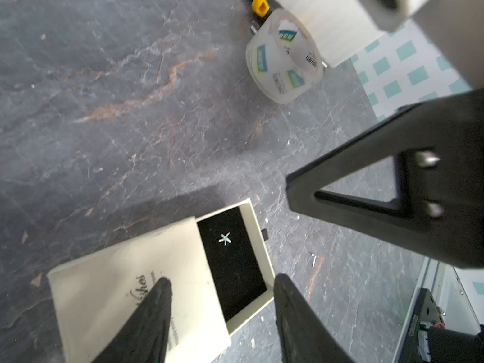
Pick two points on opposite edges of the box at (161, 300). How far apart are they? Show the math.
True span ≈ 13.7 cm
Edge pixels: (60, 333), (271, 266)
Span in pixels = √((271 - 60)² + (333 - 266)²) = 221 px
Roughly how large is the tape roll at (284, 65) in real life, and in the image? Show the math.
True span ≈ 9.6 cm
Edge pixels: (260, 28), (307, 90)
Span in pixels = √((307 - 260)² + (90 - 28)²) = 78 px
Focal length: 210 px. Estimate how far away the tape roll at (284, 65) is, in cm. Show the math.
Distance = focal length · true span / span in pixels = 210 · 9.6 / 78 = 25.8 cm
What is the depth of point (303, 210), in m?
0.13
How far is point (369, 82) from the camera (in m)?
0.54
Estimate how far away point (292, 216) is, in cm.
24.8
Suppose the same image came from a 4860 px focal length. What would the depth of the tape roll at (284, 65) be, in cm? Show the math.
Distance = focal length · true span / span in pixels = 4860 · 9.6 / 78 = 598.2 cm
